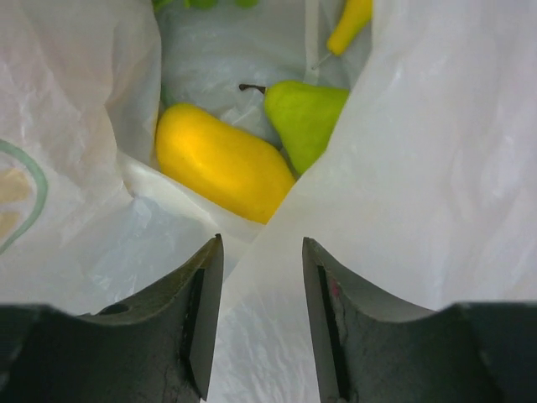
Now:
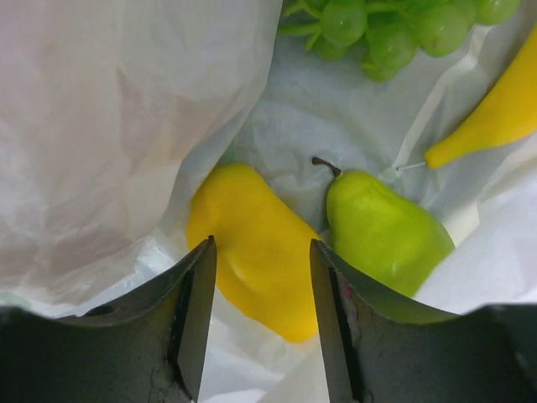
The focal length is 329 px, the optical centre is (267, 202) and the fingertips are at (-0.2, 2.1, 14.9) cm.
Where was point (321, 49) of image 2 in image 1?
[198, 1]
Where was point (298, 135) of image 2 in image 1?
[219, 75]
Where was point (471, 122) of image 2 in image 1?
[351, 2]
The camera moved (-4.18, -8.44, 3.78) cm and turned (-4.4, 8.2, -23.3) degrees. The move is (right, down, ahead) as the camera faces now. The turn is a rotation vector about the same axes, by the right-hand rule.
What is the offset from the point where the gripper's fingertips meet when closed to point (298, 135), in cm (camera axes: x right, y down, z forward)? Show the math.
In image 1: (219, 75)
Lens distortion: small
Corrected for the turn = (219, 75) rotated by (4.4, -8.2, 23.3) degrees = (232, 24)
Shift in y = 24 − 135 = -111 px
Pixels from centre = 24 − 202 = -178 px
Depth = (focal length × move down − pixels from centre × move ahead) / shift = (329 × (-8.44) − (-178) × 3.78) / (-111) = (-2776.76 − (-672.84)) / (-111) = -2103.92 / (-111) = 19.0 cm
Right of the camera = (x − centre x) × depth / focal length = (298 − 267) × 19.0 / 329 = 1.8 cm
Down from the camera = (y − centre y) × depth / focal length = (135 − 202) × 19.0 / 329 = -3.9 cm
From the fingertips = (right, down, depth) − fingertips = (1.8, -3.9, 19.0) − (-0.2, 2.1, 14.9) = (2.0, -6.0, 4.1) cm
Between the fingers? no
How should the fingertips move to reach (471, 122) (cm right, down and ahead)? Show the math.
In image 1: (351, 2)
Lens distortion: small
Corrected for the turn = (351, 2) rotated by (4.4, -8.2, 23.3) degrees = (383, 17)
Shift in y = 17 − 122 = -105 px
Pixels from centre = 17 − 202 = -185 px
Depth = (focal length × move down − pixels from centre × move ahead) / shift = (329 × (-8.44) − (-185) × 3.78) / (-105) = (-2776.76 − (-699.3)) / (-105) = -2077.46 / (-105) = 19.8 cm
Right of the camera = (x − centre x) × depth / focal length = (471 − 267) × 19.8 / 329 = 12.3 cm
Down from the camera = (y − centre y) × depth / focal length = (122 − 202) × 19.8 / 329 = -4.8 cm
From the fingertips = (right, down, depth) − fingertips = (12.3, -4.8, 19.8) − (-0.2, 2.1, 14.9) = (12.5, -6.9, 4.9) cm
Between the fingers? no
